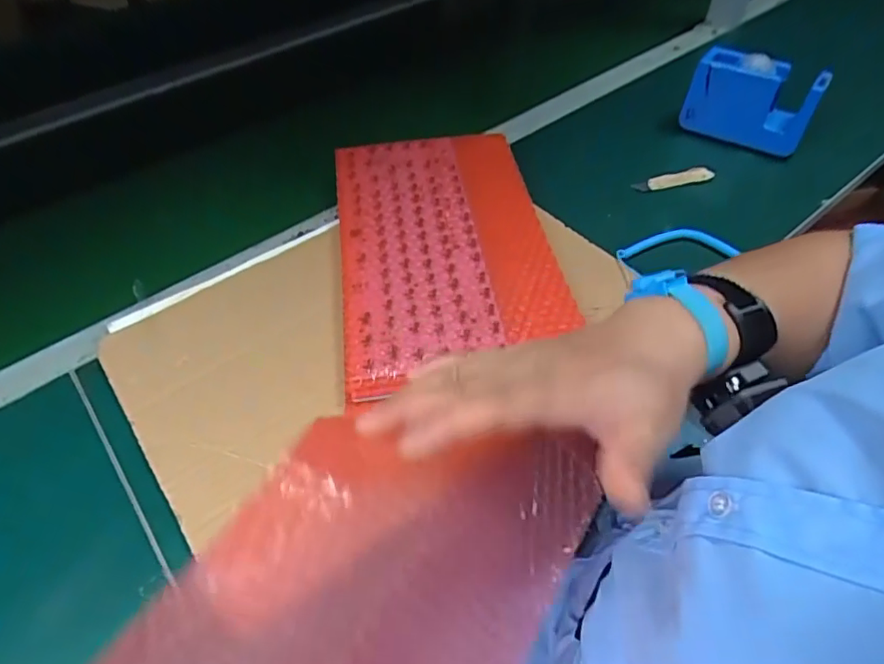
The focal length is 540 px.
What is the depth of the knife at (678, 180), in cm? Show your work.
Edge pixels: (631, 187), (714, 172)
Actual size parallel to the image plane ≈ 9.1 cm
Apparent size = √((714 − 631)² + (187 − 172)²) = 84 px
Depth = focal length × actual size / apparent size = 540 × 9.1 / 84 = 58.5 cm
